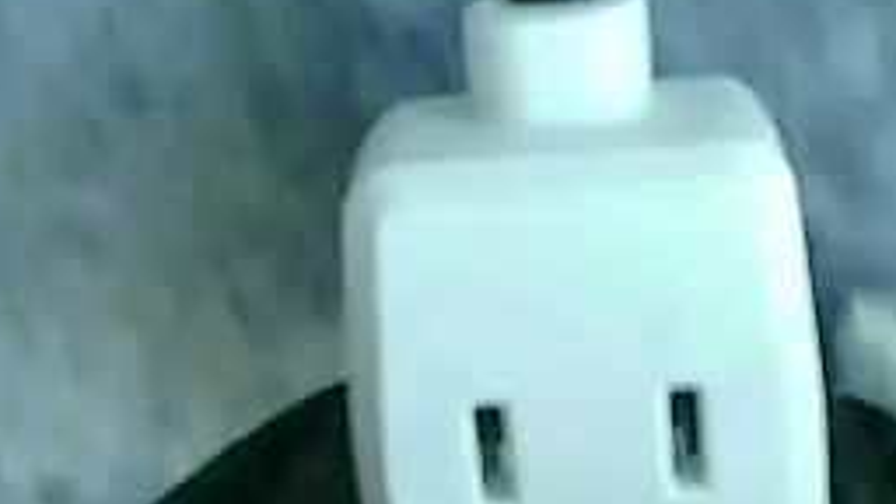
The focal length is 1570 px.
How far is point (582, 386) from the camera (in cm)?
10.0
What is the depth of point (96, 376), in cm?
13.4
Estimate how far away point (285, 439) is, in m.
0.112
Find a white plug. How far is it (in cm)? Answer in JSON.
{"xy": [586, 379], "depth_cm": 10.0}
